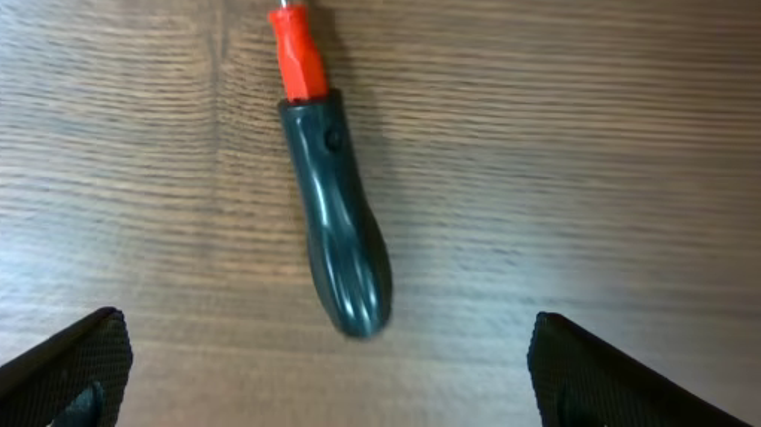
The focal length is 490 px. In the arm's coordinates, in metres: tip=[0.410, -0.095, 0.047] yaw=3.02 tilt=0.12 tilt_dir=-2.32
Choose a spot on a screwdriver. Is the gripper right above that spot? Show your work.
Screwdriver: at (350, 265)
Going straight down, the gripper lands at: (320, 236)
Offset right in the image: about 0.008 m
Offset up in the image: about -0.008 m
Image right, in the arm's axes = (cos(yaw), sin(yaw)) = (cos(3.02), sin(3.02)) = (-0.993, 0.121)
Image up, in the arm's axes = (-sin(yaw), cos(yaw)) = (-0.121, -0.993)
Move = offset right * image right + offset up * image up = 0.008 * (-0.993, 0.121) + (-0.008) * (-0.121, -0.993) = (-0.007, 0.009) m
New position = tip + move = (0.410, -0.095) + (-0.007, 0.009) = (0.403, -0.086) m
Distance to move = sqrt((-0.007)^2 + 0.009^2) = 0.011 m
Lined up (within 0.02 m)? 0.011 < 0.02, so yes
